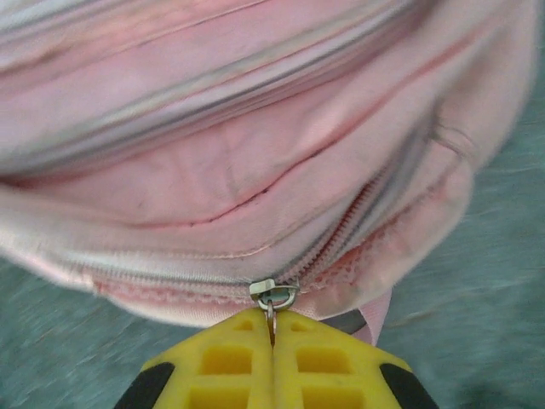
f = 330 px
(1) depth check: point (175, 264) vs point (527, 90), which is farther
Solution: point (527, 90)
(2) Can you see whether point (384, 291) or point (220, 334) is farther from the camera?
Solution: point (384, 291)
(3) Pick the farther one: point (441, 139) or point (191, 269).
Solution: point (441, 139)
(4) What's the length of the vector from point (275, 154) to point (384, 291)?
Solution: 0.072 meters
